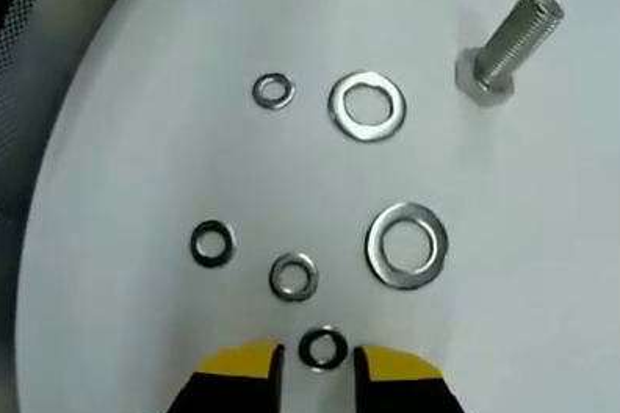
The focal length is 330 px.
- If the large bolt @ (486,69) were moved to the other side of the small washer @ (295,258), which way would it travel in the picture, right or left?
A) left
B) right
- A
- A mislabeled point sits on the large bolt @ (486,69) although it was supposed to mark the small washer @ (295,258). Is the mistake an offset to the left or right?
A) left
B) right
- B
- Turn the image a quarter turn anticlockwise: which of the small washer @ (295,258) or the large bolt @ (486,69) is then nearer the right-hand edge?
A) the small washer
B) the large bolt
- A
